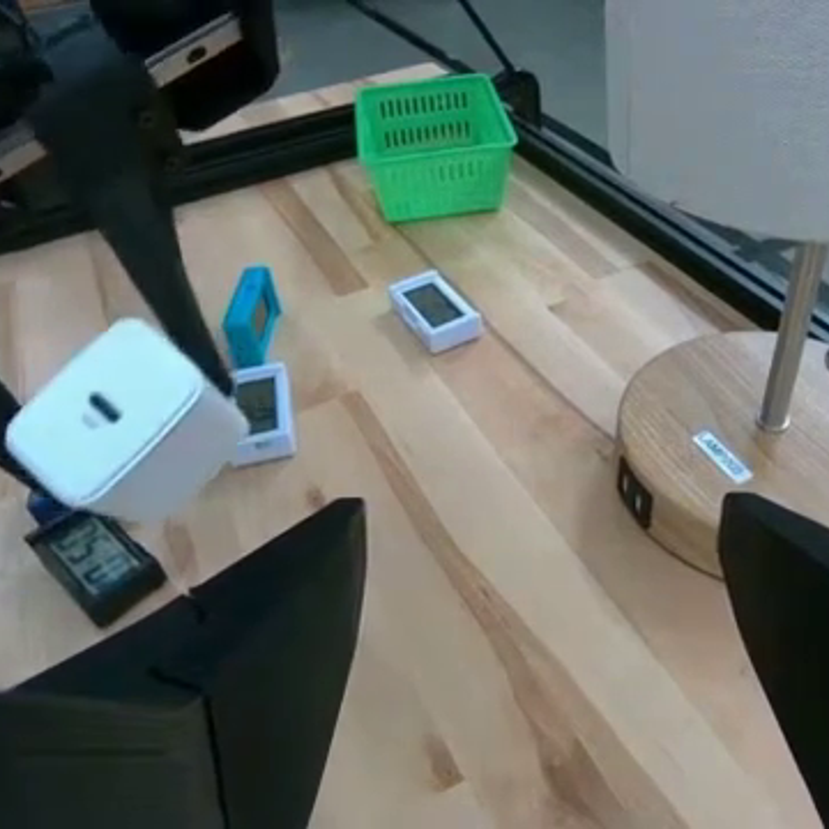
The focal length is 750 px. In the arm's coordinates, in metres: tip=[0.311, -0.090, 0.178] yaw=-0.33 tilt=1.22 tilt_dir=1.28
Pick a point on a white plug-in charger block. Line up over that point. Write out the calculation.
White plug-in charger block: pixel (123, 436)
Going straight down, the gripper lands: below the image
Gap right in the image ≈ -0.090 m
Gap up in the image ≈ 0.046 m
Image right, in the arm's axes = (cos(yaw), sin(yaw)) = (cos(-0.33), sin(-0.33)) = (0.946, -0.324)
Image up, in the arm's axes = (-sin(yaw), cos(yaw)) = (0.324, 0.946)
Move = gap right · image right + gap up · image up = -0.090 · (0.946, -0.324) + 0.046 · (0.324, 0.946) = (-0.070, 0.073) m
Target = tip + move = (0.311, -0.090) + (-0.070, 0.073) = (0.241, -0.017) m
Length of the move = √((-0.070)² + 0.073²) = 0.101 m
Already lined up (within 0.02 m)? 0.101 ≥ 0.02, so no
